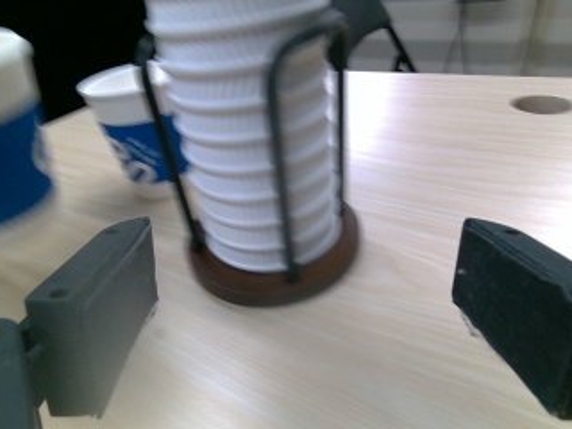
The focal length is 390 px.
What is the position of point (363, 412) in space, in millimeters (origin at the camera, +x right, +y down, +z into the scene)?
(31, 79, 156)

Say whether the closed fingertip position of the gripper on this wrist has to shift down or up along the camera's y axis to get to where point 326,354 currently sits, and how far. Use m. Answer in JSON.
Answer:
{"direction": "down", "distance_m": 0.058}

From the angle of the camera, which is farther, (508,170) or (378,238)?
(508,170)

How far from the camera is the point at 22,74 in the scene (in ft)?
0.555

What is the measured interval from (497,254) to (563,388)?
0.085ft

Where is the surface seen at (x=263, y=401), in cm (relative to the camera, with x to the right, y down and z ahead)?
(-1.0, 7.9, 16.3)

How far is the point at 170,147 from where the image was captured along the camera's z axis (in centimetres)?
19.7

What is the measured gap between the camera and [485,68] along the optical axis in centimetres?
144.9

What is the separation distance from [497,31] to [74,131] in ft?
4.737

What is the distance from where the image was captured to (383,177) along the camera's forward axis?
300 millimetres

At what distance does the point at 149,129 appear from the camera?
270mm

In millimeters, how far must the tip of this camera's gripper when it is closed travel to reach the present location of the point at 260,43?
80

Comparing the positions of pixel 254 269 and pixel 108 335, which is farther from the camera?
pixel 254 269

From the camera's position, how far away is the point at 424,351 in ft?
0.575

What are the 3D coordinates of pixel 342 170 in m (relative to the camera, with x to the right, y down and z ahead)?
(0.033, -0.026, 0.228)

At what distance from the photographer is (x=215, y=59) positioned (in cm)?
14.9

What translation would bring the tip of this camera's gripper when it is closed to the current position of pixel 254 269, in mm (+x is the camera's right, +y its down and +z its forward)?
(-21, 23, 96)

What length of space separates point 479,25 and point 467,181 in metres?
1.388

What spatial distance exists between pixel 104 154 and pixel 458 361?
37.5 centimetres

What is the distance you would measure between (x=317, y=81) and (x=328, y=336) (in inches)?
4.65

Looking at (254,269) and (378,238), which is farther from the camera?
(378,238)

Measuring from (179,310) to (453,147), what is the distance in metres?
0.251

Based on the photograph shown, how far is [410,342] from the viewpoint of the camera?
17.9 centimetres

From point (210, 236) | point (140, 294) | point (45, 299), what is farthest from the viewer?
point (210, 236)

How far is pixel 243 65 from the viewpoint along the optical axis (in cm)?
14.8

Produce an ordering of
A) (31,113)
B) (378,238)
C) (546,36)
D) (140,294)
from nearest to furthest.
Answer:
(140,294), (31,113), (378,238), (546,36)

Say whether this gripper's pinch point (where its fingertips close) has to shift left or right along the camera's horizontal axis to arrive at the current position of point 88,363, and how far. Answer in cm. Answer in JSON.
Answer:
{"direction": "left", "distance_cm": 3.8}
